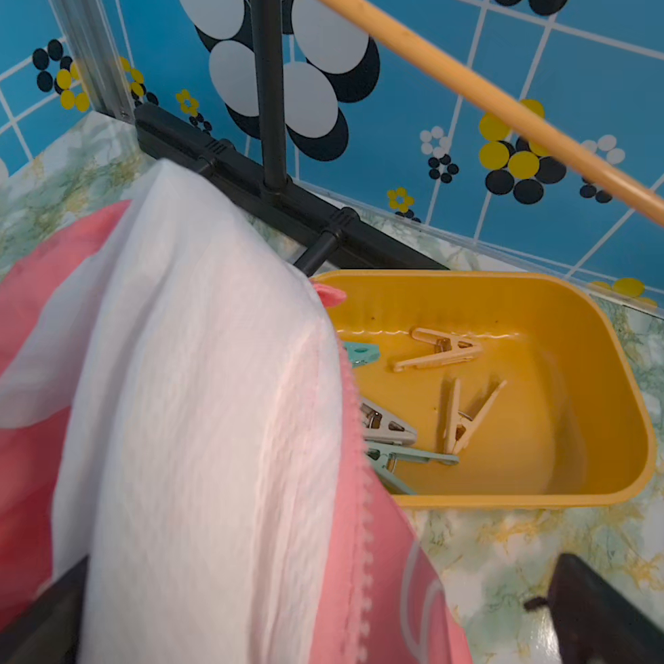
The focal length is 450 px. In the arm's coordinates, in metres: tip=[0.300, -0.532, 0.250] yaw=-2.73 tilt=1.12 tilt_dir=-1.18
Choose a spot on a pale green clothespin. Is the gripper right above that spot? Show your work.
Pale green clothespin: at (386, 454)
Going straight down, the gripper lands at: (303, 651)
Gap right in the image ≈ 0.058 m
Gap up in the image ≈ 0.111 m
Image right, in the arm's axes = (cos(yaw), sin(yaw)) = (cos(-2.73), sin(-2.73)) = (-0.916, -0.400)
Image up, in the arm's axes = (-sin(yaw), cos(yaw)) = (0.400, -0.916)
Move = gap right × image right + gap up × image up = 0.058 × (-0.916, -0.400) + 0.111 × (0.400, -0.916) = (-0.009, -0.125) m
Target = tip + move = (0.300, -0.532) + (-0.009, -0.125) = (0.291, -0.657) m
Length of the move = √((-0.009)² + (-0.125)²) = 0.125 m
Lined up (within 0.02 m)? 0.125 ≥ 0.02, so no
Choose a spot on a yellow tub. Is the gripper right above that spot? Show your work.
Yellow tub: at (562, 449)
Going straight down, the gripper lands at: (303, 651)
Gap right in the image ≈ 0.197 m
Gap up in the image ≈ 0.120 m
Image right, in the arm's axes = (cos(yaw), sin(yaw)) = (cos(-2.73), sin(-2.73)) = (-0.916, -0.400)
Image up, in the arm's axes = (-sin(yaw), cos(yaw)) = (0.400, -0.916)
Move = gap right × image right + gap up × image up = 0.197 × (-0.916, -0.400) + 0.120 × (0.400, -0.916) = (-0.132, -0.189) m
Target = tip + move = (0.300, -0.532) + (-0.132, -0.189) = (0.168, -0.721) m
Length of the move = √((-0.132)² + (-0.189)²) = 0.231 m
Lined up (within 0.02 m)? 0.231 ≥ 0.02, so no
